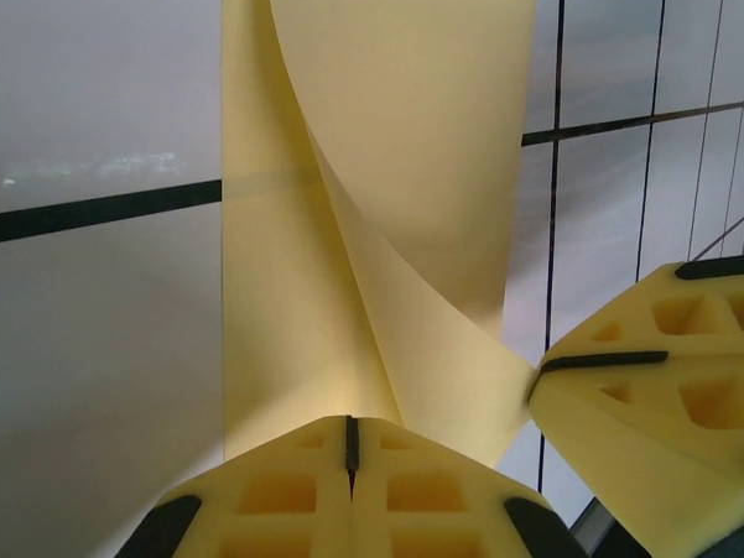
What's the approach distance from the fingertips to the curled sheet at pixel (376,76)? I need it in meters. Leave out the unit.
0.047
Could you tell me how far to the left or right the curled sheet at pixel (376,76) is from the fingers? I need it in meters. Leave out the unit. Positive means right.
0.005
